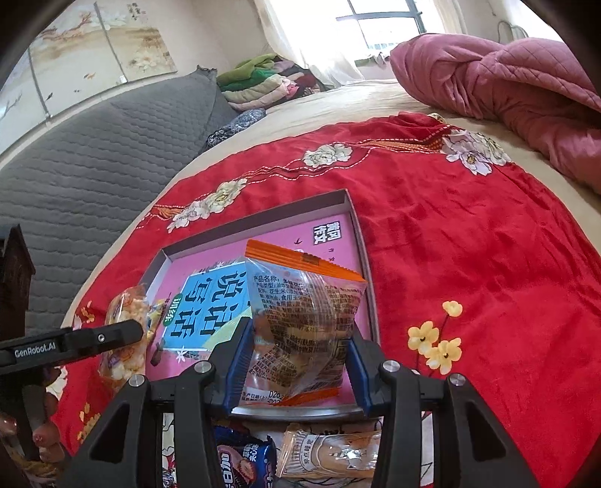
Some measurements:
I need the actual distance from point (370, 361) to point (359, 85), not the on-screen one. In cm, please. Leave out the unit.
156.9
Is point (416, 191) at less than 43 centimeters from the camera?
yes
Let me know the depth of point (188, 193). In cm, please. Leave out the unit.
55.3
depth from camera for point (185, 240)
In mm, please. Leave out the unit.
319
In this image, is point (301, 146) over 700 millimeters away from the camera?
no
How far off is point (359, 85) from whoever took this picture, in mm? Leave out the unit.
1091
